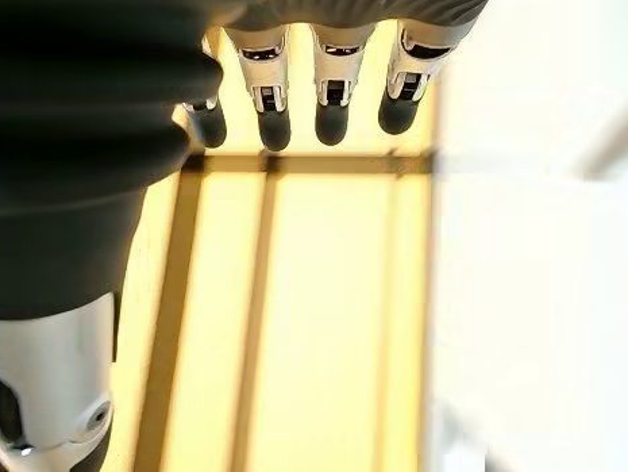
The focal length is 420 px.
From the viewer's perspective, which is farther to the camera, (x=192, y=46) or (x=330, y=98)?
(x=330, y=98)

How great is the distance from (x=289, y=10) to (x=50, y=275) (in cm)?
7.8

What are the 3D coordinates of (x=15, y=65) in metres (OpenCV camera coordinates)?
(-0.028, -0.016, 0.039)

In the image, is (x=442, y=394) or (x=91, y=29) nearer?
(x=91, y=29)

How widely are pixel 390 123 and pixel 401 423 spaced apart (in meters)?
0.492

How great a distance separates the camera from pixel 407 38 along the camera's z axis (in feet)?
0.416

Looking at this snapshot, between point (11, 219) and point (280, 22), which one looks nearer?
point (11, 219)

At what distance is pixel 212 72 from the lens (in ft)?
0.225

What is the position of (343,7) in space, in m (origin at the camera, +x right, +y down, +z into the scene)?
(0.006, -0.051, 0.099)

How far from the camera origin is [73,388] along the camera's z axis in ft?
0.209

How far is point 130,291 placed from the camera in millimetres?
687

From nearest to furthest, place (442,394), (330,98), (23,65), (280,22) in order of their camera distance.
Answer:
(23,65) → (280,22) → (330,98) → (442,394)

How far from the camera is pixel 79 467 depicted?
0.241ft

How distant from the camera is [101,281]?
5.8cm

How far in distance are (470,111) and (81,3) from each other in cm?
62.7

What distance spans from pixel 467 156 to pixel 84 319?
601 millimetres

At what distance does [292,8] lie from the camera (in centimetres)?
9.8

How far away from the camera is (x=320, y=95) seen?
0.591 ft

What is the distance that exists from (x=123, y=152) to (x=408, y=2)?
0.260ft

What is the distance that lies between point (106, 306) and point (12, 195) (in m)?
0.026

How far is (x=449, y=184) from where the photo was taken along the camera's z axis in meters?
0.606

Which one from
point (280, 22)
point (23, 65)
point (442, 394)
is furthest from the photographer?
point (442, 394)

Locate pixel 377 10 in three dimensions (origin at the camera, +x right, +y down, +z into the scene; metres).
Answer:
(0.014, -0.051, 0.102)
